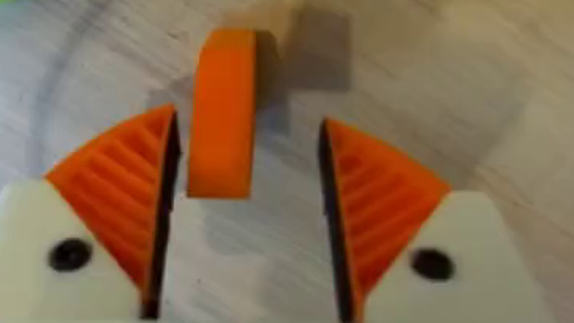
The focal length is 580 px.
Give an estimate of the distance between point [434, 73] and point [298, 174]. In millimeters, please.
I'd say 76 mm.
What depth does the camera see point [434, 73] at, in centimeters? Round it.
Looks like 26 cm.
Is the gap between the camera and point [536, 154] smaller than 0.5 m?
yep
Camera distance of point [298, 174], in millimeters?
I'd say 272 mm.
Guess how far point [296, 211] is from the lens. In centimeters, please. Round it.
Roughly 28 cm from the viewpoint.
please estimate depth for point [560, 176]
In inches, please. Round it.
It's 11 in away.
